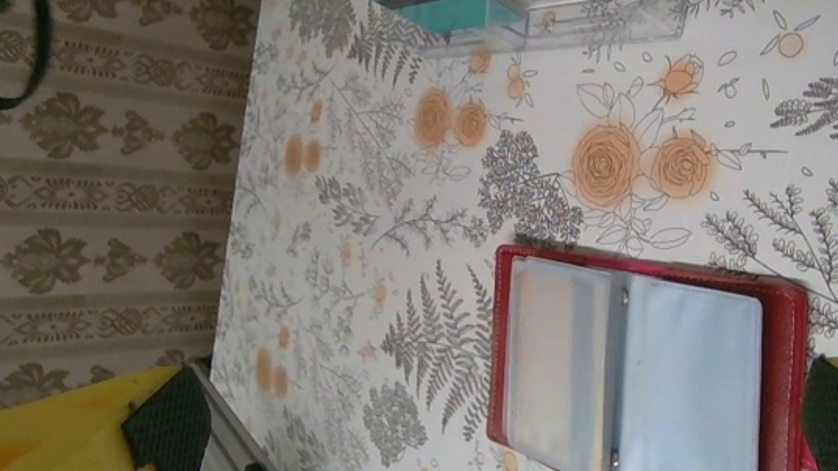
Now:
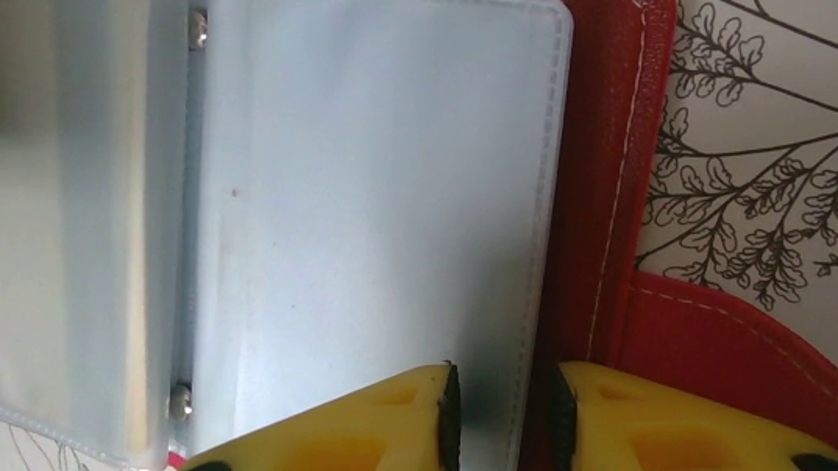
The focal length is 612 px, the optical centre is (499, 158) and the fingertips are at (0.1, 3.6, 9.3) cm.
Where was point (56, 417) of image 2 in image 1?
[563, 458]
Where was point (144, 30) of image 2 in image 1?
[604, 298]
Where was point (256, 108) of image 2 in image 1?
[647, 332]
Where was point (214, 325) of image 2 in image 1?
[626, 419]
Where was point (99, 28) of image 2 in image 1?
[586, 297]
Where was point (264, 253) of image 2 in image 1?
[647, 388]
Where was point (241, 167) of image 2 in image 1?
[641, 353]
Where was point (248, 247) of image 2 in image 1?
[641, 385]
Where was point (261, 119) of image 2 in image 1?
[647, 333]
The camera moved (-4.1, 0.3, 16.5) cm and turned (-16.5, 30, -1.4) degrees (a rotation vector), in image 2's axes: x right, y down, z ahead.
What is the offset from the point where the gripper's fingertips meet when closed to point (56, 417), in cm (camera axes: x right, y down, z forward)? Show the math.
Match in image 1: (563, 458)
Lens distortion: small
Corrected for the turn = (563, 458) rotated by (16.5, -30, 1.4) degrees = (228, 272)
Shift in x = 228 - 56 = 172 px
Pixels from centre = 228 - 499 = -271 px
Depth = (focal length * move right - pixels from centre * move ahead) / shift = (612 * (-4.1) - (-271) * 16.5) / 172 = (-2509.2 - (-4471.5)) / 172 = 1962.3 / 172 = 11.4 cm
Right of the camera ≈ -8.4 cm
Down from the camera ≈ 4.9 cm
Offset = (right, down, depth) - fingertips = (-8.4, 4.9, 11.4) - (0.1, 3.6, 9.3) = (-8.5, 1.3, 2.1) cm
Between the fingers? no
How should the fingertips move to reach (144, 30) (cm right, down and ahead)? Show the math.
Match in image 1: (604, 298)
Lens distortion: small
Corrected for the turn = (604, 298) rotated by (16.5, -30, 1.4) degrees = (271, 116)
Shift in x = 271 - 144 = 127 px
Pixels from centre = 271 - 499 = -228 px
Depth = (focal length * move right - pixels from centre * move ahead) / shift = (612 * (-4.1) - (-228) * 16.5) / 127 = (-2509.2 - (-3762)) / 127 = 1252.8 / 127 = 9.9 cm
Right of the camera = (x - centre x) * depth / focal length = (144 - 499) * 9.9 / 612 = -5.7 cm
Down from the camera = (y - centre y) * depth / focal length = (30 - 158) * 9.9 / 612 = -2.1 cm
Offset = (right, down, depth) - fingertips = (-5.7, -2.1, 9.9) - (0.1, 3.6, 9.3) = (-5.8, -5.7, 0.6) cm
Between the fingers? no
